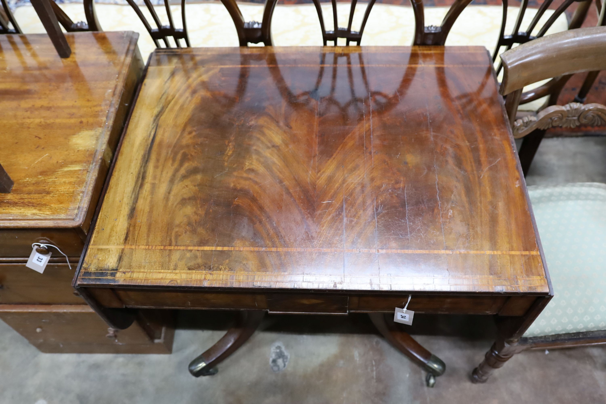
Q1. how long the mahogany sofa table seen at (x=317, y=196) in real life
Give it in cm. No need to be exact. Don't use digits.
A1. Ninety centimetres

